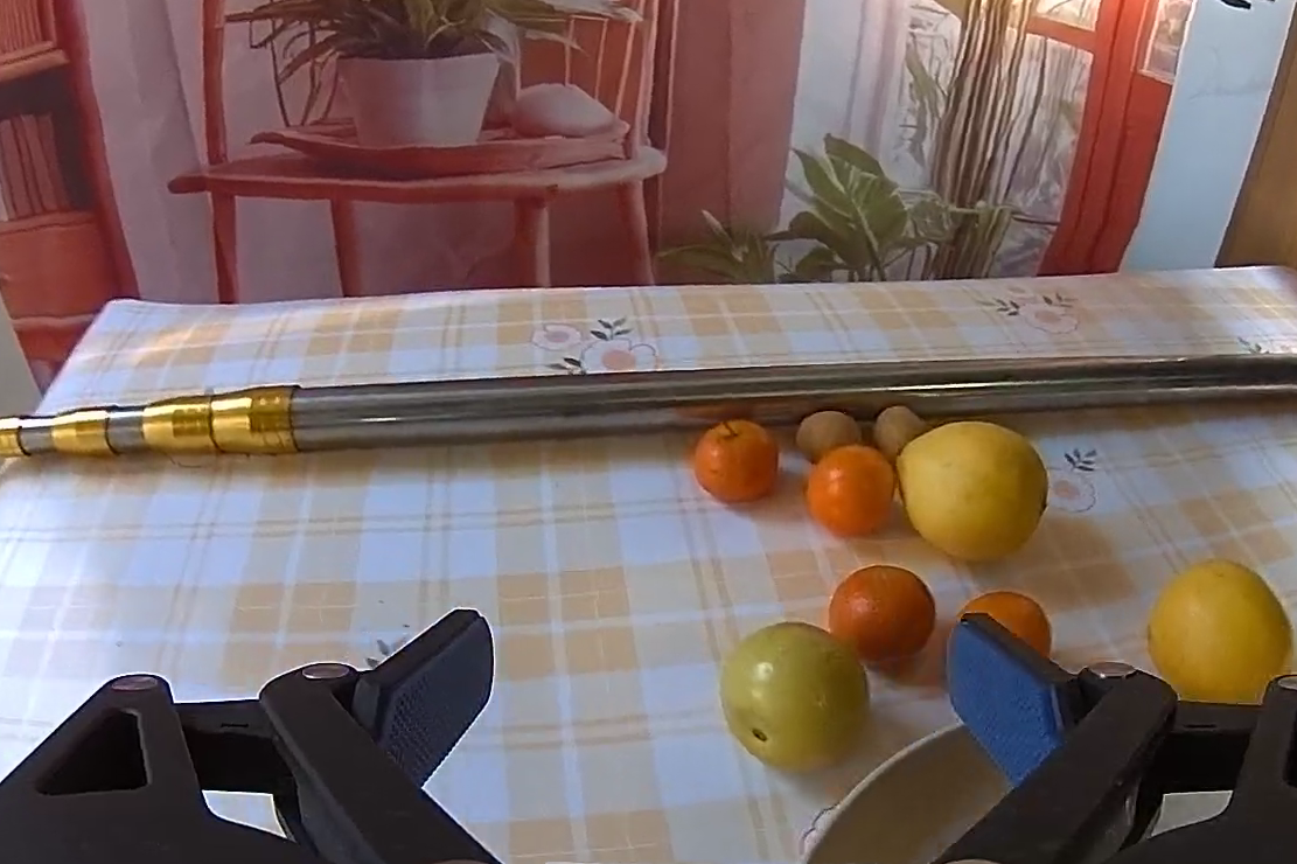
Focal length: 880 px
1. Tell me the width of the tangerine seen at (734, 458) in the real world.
That'd be about 3 centimetres.
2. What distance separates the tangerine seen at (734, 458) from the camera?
35 centimetres, roughly.
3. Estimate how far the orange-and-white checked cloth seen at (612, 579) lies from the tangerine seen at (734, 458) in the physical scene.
The distance is about 7 centimetres.
